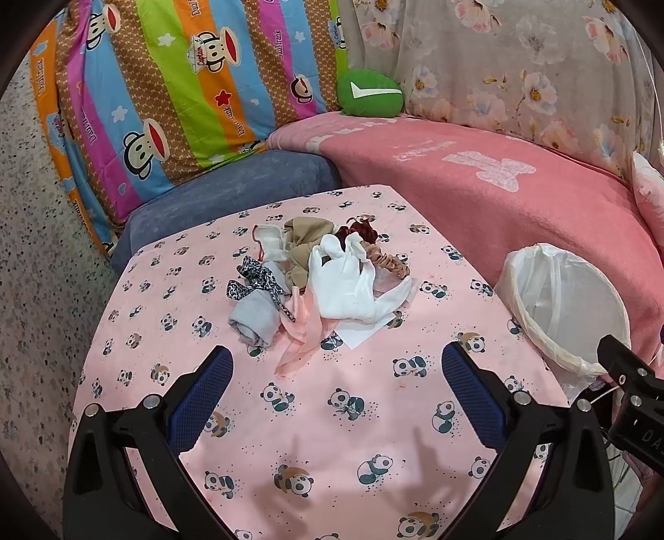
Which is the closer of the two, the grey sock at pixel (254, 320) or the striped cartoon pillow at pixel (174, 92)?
grey sock

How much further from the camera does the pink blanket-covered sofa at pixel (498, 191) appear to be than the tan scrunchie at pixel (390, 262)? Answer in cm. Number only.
15

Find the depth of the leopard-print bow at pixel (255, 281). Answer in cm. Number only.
29

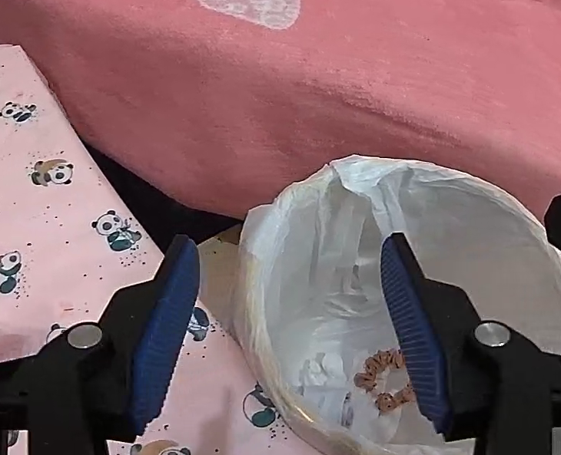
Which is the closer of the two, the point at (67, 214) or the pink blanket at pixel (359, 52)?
point at (67, 214)

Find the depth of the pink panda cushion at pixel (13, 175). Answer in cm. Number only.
33

